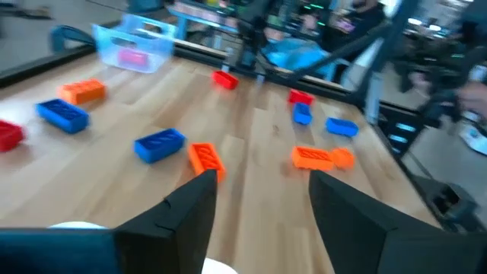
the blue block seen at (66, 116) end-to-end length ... 71 millimeters
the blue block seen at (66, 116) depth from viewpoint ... 344 millimeters
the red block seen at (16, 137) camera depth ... 300 millimeters
